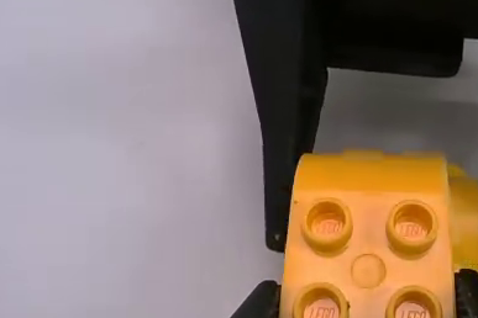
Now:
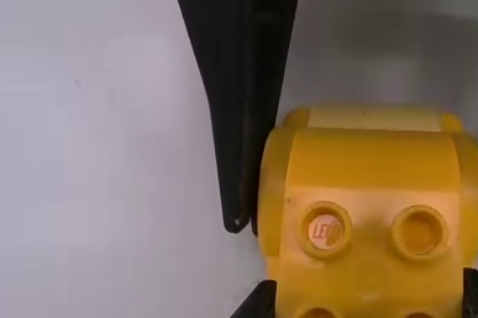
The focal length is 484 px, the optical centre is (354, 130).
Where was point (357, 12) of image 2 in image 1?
[379, 101]
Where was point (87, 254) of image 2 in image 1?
[138, 277]
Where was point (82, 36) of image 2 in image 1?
[158, 112]
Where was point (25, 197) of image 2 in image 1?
[94, 229]
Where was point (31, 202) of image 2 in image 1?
[98, 233]
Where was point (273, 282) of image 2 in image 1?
on the gripper
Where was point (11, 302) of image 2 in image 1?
[67, 314]
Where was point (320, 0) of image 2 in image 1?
[349, 92]
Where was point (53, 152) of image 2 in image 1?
[123, 195]
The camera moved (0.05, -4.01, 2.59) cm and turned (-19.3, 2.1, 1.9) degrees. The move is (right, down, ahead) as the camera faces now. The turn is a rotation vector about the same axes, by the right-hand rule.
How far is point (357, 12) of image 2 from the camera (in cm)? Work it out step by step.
Same point in image 1: (379, 101)
Lens distortion: small
Corrected for the turn = (379, 101) rotated by (19.3, -2.1, -1.9) degrees = (358, -73)
Parallax in y = -73 - 12 = -85 px
Pixels from centre = -73 - 130 = -203 px
Depth = (focal length * move down - pixels from centre * move ahead) / parallax = (484 * (-4.01) - (-203) * 2.59) / (-85) = (-1940.84 - (-525.77)) / (-85) = -1415.07 / (-85) = 16.6 cm
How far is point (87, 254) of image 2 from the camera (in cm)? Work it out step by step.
Same point in image 1: (138, 277)
Lens distortion: small
Corrected for the turn = (138, 277) rotated by (19.3, -2.1, -1.9) degrees = (129, 118)
Parallax in y = 118 - 254 = -136 px
Pixels from centre = 118 - 130 = -12 px
Depth = (focal length * move down - pixels from centre * move ahead) / parallax = (484 * (-4.01) - (-12) * 2.59) / (-136) = (-1940.84 - (-31.08)) / (-136) = -1909.76 / (-136) = 14.0 cm
